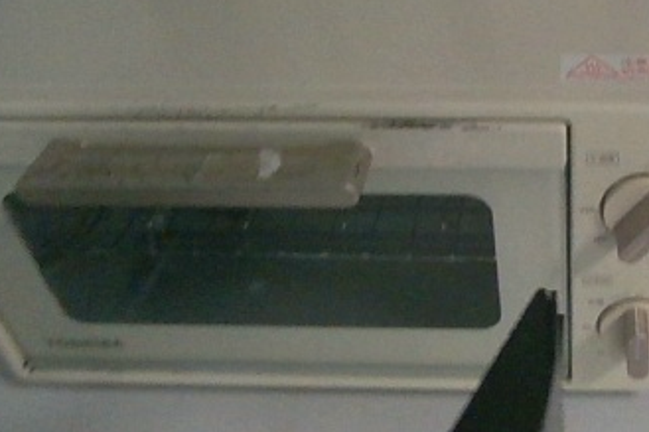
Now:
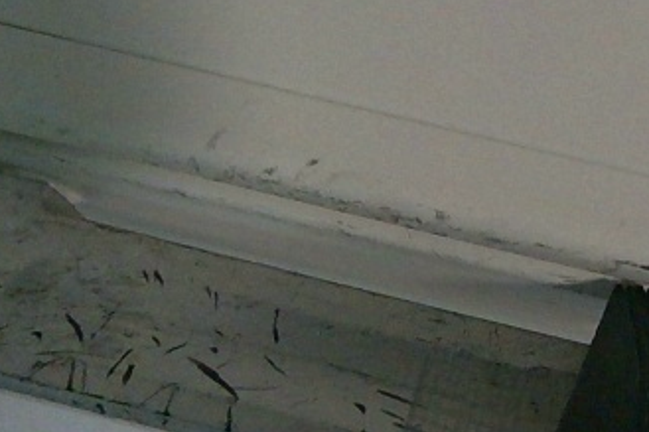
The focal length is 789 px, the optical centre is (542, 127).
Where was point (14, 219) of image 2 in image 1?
[69, 151]
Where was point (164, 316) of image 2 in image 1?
[122, 165]
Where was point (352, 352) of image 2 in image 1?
[185, 162]
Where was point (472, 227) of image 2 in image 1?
[218, 110]
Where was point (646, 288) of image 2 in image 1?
on the gripper
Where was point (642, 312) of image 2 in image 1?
on the gripper
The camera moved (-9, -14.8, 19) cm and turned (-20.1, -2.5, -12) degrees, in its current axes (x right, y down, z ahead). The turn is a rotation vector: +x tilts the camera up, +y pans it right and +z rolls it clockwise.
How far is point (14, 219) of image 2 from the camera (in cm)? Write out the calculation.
Same point in image 1: (69, 151)
Lens distortion: too large to triangulate
Depth by eye ≈ 10.6 cm
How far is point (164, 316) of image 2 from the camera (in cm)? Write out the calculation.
Same point in image 1: (122, 165)
Lens distortion: small
With the camera's turn undone = (122, 165) rotated by (20.1, 2.5, 12) degrees = (171, -206)
Disparity in y = -206 - 316 = -522 px
Pixels from centre = -206 - 127 = -333 px
Depth = (focal length · move down - pixels from centre · move ahead) / disparity = (789 · (-14.8) - (-333) · 19) / (-522) = (-11677.2 - (-6327)) / (-522) = -5350.2 / (-522) = 10.2 cm
